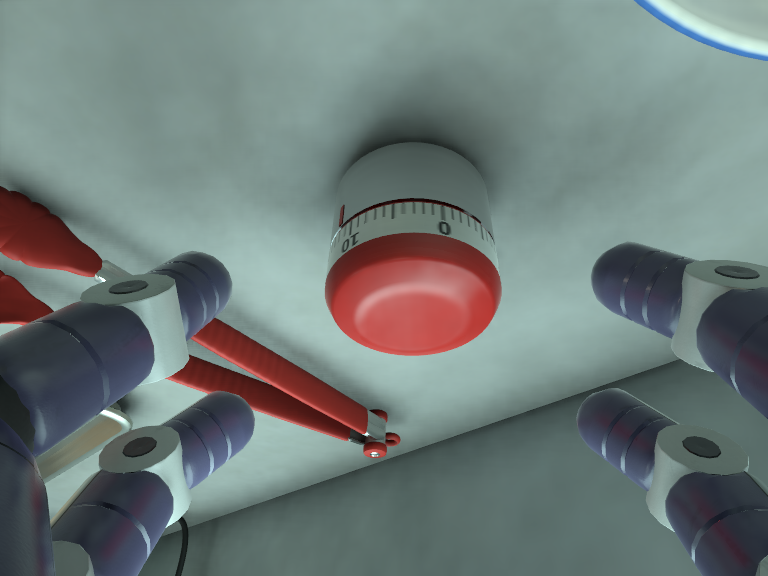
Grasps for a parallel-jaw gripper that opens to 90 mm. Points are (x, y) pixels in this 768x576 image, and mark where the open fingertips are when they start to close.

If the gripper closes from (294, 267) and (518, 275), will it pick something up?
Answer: Yes

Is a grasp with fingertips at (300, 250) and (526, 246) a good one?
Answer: Yes

